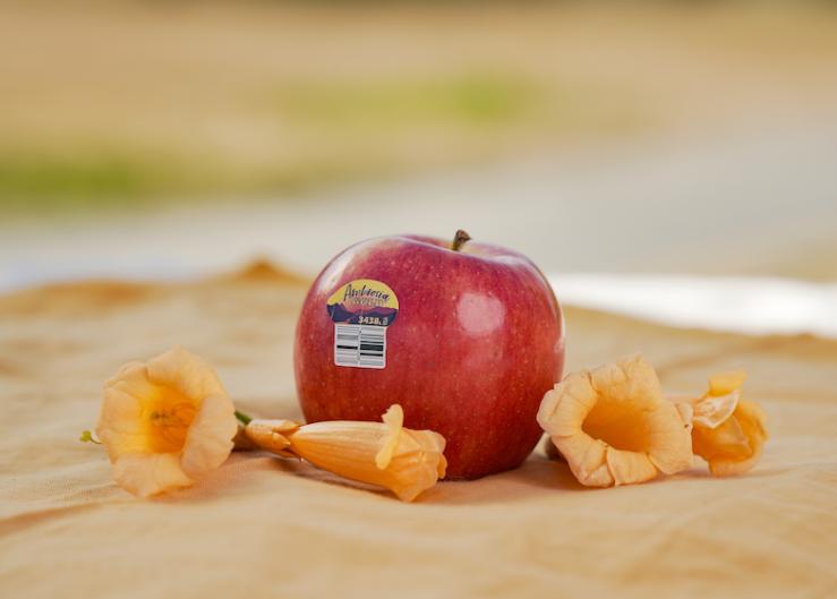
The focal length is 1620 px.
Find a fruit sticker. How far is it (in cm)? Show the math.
Position in the image: (361, 322)
Edge pixels: (357, 367), (366, 279)
Apparent size = sqrt((366 - 357)^2 + (367 - 279)^2) = 88 px
Real size: about 2.6 cm
Distance from the camera = focal length * real size / apparent size = 1620 * 2.6 / 88 = 47.9 cm
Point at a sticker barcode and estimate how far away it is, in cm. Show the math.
Position in the image: (360, 345)
Edge pixels: (334, 341), (385, 350)
Apparent size = sqrt((385 - 334)^2 + (350 - 341)^2) = 52 px
Real size: about 1.5 cm
Distance from the camera = focal length * real size / apparent size = 1620 * 1.5 / 52 = 46.7 cm
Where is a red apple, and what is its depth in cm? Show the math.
Position in the image: (433, 344)
Edge pixels: (304, 308), (557, 378)
Apparent size = sqrt((557 - 304)^2 + (378 - 308)^2) = 263 px
Real size: about 7.8 cm
Distance from the camera = focal length * real size / apparent size = 1620 * 7.8 / 263 = 48.0 cm
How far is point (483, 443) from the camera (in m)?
0.483
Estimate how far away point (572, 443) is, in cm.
46.0
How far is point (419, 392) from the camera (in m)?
0.474
